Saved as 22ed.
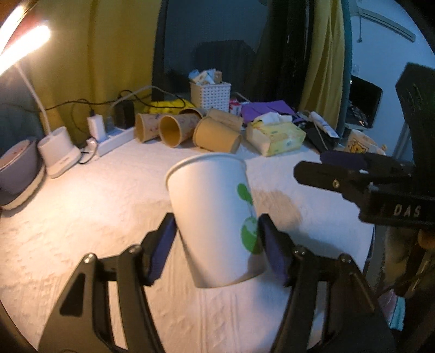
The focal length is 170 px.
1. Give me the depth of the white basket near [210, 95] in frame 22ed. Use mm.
Close to 427 millimetres.
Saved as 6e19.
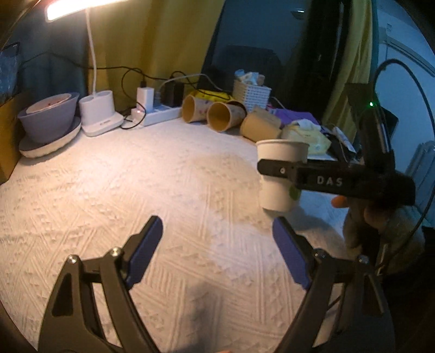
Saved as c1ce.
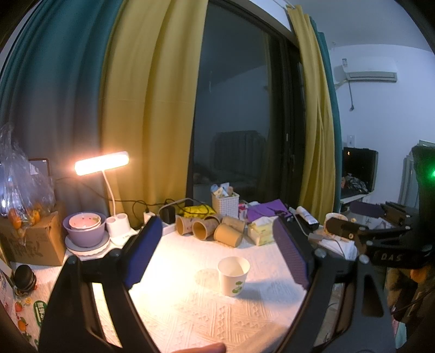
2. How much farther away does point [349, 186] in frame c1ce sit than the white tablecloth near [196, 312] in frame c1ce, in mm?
Estimated 1038 millimetres.
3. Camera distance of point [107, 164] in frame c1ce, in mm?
The depth is 368 millimetres.
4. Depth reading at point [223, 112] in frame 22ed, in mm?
Maybe 373 millimetres.
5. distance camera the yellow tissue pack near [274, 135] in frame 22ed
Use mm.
Around 321 millimetres.
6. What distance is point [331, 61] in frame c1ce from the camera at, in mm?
That's 1499 millimetres.
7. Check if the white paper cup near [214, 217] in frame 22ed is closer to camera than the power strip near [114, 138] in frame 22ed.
yes
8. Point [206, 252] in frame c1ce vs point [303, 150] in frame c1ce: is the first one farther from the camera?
no
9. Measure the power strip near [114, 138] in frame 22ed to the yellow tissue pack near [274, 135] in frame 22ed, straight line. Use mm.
It's about 359 millimetres.
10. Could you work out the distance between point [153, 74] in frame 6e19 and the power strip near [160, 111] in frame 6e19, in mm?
Somewhere around 110 millimetres.
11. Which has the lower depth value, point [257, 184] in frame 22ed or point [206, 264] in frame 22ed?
It looks like point [206, 264] in frame 22ed is nearer.
